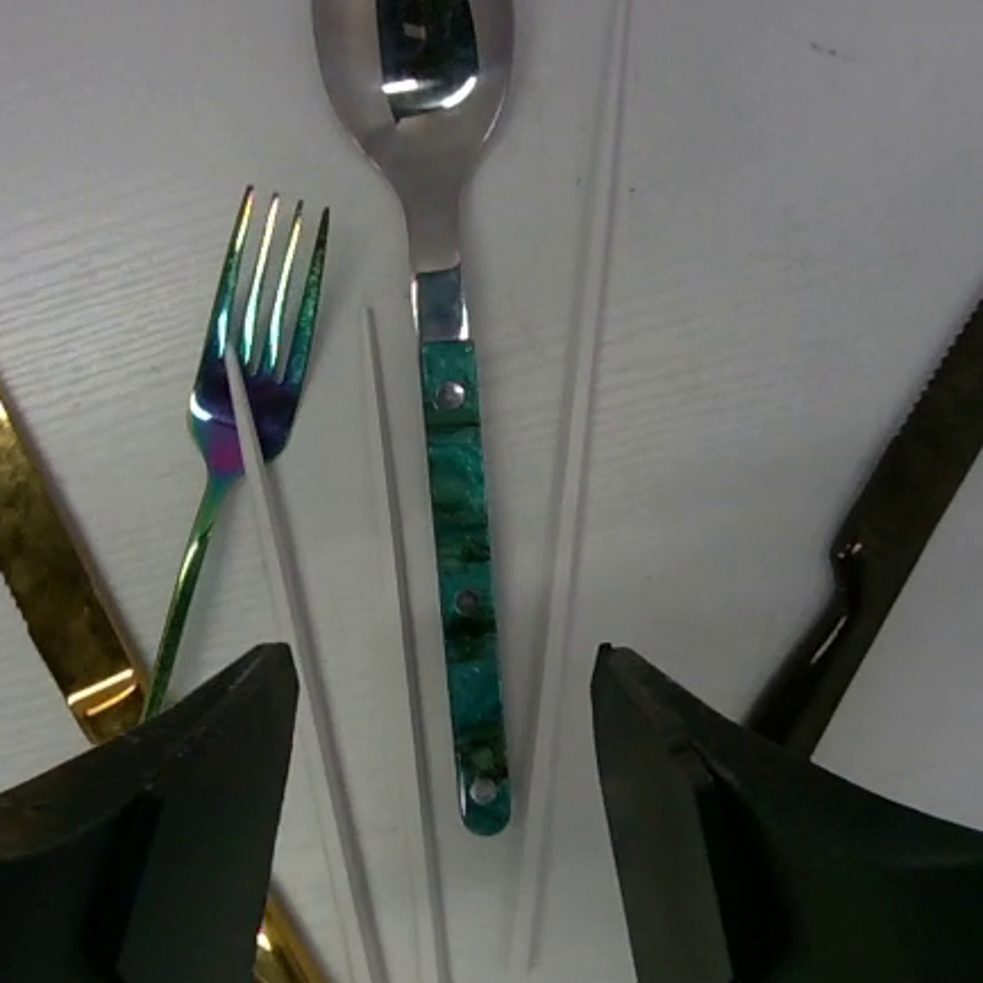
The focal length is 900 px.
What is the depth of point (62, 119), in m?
0.194
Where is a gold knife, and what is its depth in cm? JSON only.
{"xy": [55, 589], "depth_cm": 20.4}
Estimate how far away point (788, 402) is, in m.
0.207
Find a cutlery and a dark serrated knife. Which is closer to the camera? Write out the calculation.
Cutlery: at (414, 69), depth ≈ 18.1 cm
Dark serrated knife: at (904, 500), depth ≈ 20.7 cm
Comparison: 18.1 < 20.7
Answer: cutlery
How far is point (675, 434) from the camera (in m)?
0.207
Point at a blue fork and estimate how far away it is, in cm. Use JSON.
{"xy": [273, 368], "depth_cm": 20.0}
